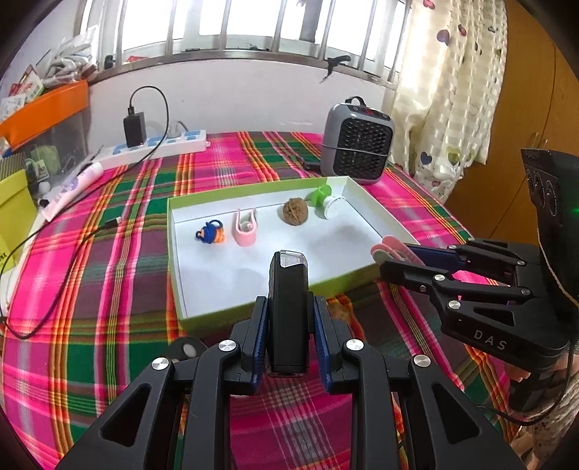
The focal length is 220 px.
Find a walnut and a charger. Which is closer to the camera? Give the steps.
Walnut: at (295, 212), depth ≈ 24.5 cm
Charger: at (135, 129), depth ≈ 31.1 cm
Comparison: 24.5 < 31.1
Answer: walnut
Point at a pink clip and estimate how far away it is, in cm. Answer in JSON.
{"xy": [245, 228], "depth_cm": 22.7}
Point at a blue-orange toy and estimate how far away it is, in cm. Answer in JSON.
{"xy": [211, 233], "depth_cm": 20.9}
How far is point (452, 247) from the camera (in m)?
0.141
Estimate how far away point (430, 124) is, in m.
0.570
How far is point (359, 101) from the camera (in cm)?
31.5
